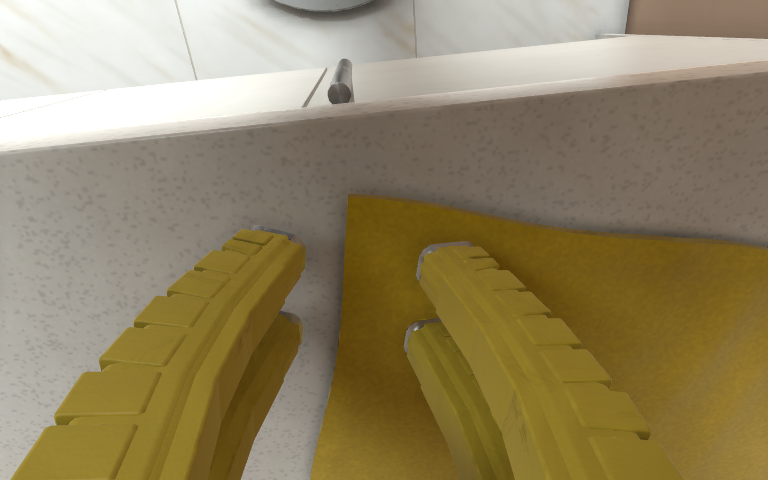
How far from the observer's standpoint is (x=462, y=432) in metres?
0.113

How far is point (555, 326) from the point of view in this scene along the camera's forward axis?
0.105 meters

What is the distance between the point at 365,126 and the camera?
15.5cm

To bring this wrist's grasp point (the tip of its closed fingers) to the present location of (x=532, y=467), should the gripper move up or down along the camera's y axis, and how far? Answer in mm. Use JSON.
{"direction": "down", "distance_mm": 19}

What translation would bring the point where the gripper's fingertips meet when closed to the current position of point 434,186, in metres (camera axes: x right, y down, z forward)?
(0.028, -0.041, 0.021)

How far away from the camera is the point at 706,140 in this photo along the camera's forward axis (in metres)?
0.165

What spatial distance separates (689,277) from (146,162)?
0.223 metres

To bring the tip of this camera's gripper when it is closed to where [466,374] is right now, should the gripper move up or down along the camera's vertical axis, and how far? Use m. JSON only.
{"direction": "down", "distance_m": 0.020}

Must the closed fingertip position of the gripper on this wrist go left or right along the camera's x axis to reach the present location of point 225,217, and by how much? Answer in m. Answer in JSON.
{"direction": "left", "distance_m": 0.052}

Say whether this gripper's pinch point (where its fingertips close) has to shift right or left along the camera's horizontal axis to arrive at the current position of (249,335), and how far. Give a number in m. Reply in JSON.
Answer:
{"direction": "left", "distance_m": 0.022}

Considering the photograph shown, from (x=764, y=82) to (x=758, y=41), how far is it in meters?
0.597

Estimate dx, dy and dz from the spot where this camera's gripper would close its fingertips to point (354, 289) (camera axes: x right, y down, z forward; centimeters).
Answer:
(-0.4, 0.0, 3.3)

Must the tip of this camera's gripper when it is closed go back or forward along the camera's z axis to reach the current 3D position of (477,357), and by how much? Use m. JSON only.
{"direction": "back", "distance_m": 0.040}

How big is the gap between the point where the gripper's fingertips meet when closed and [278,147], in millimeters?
62

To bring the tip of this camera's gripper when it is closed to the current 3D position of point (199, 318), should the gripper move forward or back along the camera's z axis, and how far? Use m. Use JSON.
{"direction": "back", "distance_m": 0.052}

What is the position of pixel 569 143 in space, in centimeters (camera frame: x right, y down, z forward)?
(6.9, -3.6, 16.2)

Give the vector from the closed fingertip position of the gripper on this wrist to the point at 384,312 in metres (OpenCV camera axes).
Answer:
(0.009, 0.010, 0.041)

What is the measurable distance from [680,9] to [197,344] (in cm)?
104.9

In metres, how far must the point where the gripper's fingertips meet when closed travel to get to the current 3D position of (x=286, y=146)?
0.061

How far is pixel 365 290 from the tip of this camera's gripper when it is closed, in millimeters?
34
